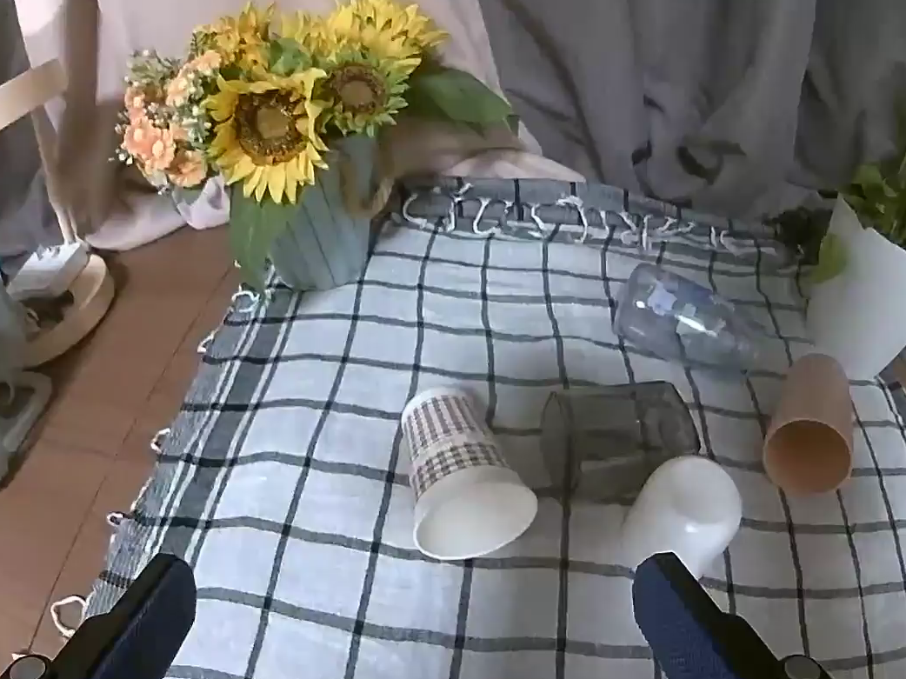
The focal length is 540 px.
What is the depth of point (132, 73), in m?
0.291
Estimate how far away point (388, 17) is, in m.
0.353
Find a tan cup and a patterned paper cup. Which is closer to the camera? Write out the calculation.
Tan cup: at (809, 445), depth ~ 33.4 cm
Patterned paper cup: at (475, 504), depth ~ 29.4 cm
Comparison: 29.4 < 33.4
Closer: patterned paper cup
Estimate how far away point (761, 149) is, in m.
0.400
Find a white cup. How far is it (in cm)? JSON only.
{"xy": [688, 512], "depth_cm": 26.5}
